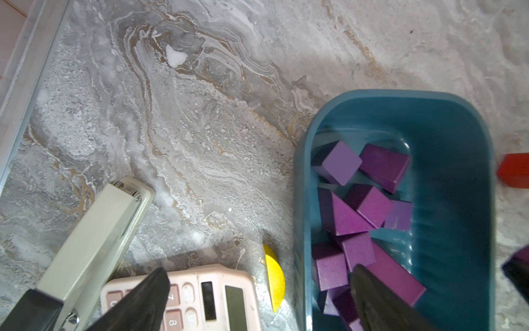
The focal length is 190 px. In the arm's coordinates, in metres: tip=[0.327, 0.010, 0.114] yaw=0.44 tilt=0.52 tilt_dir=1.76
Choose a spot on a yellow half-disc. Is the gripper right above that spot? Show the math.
Yellow half-disc: at (274, 278)
Where the gripper would land: (247, 224)
Offset right in the picture ≈ 0.023 m
Offset up in the picture ≈ -0.042 m
Picture right, in the arm's axes = (cos(yaw), sin(yaw)) = (cos(0.44), sin(0.44)) = (0.905, 0.426)
Picture up, in the arm's axes = (-sin(yaw), cos(yaw)) = (-0.426, 0.905)
Move = offset right × picture right + offset up × picture up = 0.023 × (0.905, 0.426) + (-0.042) × (-0.426, 0.905) = (0.039, -0.028) m
Goal = tip + move = (0.327, 0.010) + (0.039, -0.028) = (0.366, -0.018) m
Length of the move = √(0.039² + (-0.028)²) = 0.048 m
Lined up (within 0.02 m)? 0.048 ≥ 0.02, so no
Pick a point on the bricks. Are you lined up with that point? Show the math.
Bricks: at (369, 205)
Where the gripper would land: (247, 224)
Offset right in the picture ≈ 0.114 m
Offset up in the picture ≈ 0.021 m
Picture right, in the arm's axes = (cos(yaw), sin(yaw)) = (cos(0.44), sin(0.44)) = (0.905, 0.426)
Picture up, in the arm's axes = (-sin(yaw), cos(yaw)) = (-0.426, 0.905)
Move = offset right × picture right + offset up × picture up = 0.114 × (0.905, 0.426) + 0.021 × (-0.426, 0.905) = (0.094, 0.068) m
Goal = tip + move = (0.327, 0.010) + (0.094, 0.068) = (0.421, 0.078) m
Length of the move = √(0.094² + 0.068²) = 0.116 m
Lined up (within 0.02 m)? 0.116 ≥ 0.02, so no
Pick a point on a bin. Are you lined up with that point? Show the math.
Bin: at (457, 120)
Where the gripper would land: (247, 224)
Offset right in the picture ≈ 0.178 m
Offset up in the picture ≈ 0.091 m
Picture right, in the arm's axes = (cos(yaw), sin(yaw)) = (cos(0.44), sin(0.44)) = (0.905, 0.426)
Picture up, in the arm's axes = (-sin(yaw), cos(yaw)) = (-0.426, 0.905)
Move = offset right × picture right + offset up × picture up = 0.178 × (0.905, 0.426) + 0.091 × (-0.426, 0.905) = (0.122, 0.158) m
Goal = tip + move = (0.327, 0.010) + (0.122, 0.158) = (0.449, 0.168) m
Length of the move = √(0.122² + 0.158²) = 0.200 m
Lined up (within 0.02 m)? 0.200 ≥ 0.02, so no
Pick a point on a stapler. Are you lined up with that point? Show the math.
Stapler: at (94, 243)
Where the gripper would land: (247, 224)
Offset right in the picture ≈ -0.117 m
Offset up in the picture ≈ 0.000 m
Picture right, in the arm's axes = (cos(yaw), sin(yaw)) = (cos(0.44), sin(0.44)) = (0.905, 0.426)
Picture up, in the arm's axes = (-sin(yaw), cos(yaw)) = (-0.426, 0.905)
Move = offset right × picture right + offset up × picture up = -0.117 × (0.905, 0.426) + 0.000 × (-0.426, 0.905) = (-0.106, -0.050) m
Goal = tip + move = (0.327, 0.010) + (-0.106, -0.050) = (0.221, -0.040) m
Length of the move = √((-0.106)² + (-0.050)²) = 0.117 m
Lined up (within 0.02 m)? 0.117 ≥ 0.02, so no
